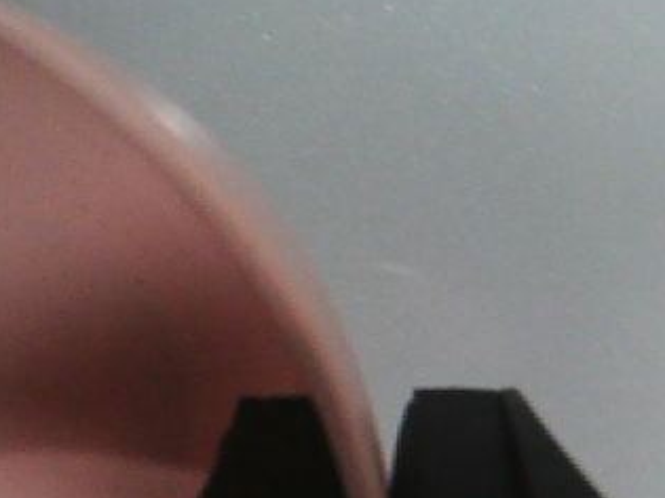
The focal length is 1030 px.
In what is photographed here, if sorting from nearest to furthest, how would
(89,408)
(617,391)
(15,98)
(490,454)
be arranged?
(490,454), (15,98), (89,408), (617,391)

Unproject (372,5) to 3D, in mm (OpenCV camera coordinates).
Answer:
(11, -69, 291)

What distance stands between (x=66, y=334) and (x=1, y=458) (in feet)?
0.073

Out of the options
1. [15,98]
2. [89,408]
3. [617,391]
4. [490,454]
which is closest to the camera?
[490,454]

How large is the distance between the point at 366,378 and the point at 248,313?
13.7 cm

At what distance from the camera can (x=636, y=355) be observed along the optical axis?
0.870 feet

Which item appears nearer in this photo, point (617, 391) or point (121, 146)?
point (121, 146)

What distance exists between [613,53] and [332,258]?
0.094m

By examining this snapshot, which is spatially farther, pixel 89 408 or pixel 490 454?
pixel 89 408

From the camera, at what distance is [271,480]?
0.099m

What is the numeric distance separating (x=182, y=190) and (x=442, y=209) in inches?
2.88

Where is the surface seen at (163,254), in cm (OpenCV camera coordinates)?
(-2.3, 0.1, 14.2)

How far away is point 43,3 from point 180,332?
0.200 meters

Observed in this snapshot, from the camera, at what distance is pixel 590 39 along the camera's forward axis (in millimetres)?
277

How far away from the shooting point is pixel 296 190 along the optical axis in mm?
287

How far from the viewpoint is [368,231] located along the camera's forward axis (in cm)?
28.1

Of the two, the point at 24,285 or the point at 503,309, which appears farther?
the point at 503,309

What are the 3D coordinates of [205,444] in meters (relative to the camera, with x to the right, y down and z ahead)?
(-0.018, 0.028, 0.149)

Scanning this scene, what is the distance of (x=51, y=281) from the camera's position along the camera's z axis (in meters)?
0.146

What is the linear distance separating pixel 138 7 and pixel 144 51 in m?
0.014

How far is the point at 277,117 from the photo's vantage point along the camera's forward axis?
292mm

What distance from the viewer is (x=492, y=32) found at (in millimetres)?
283

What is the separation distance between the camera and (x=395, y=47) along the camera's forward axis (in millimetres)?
288
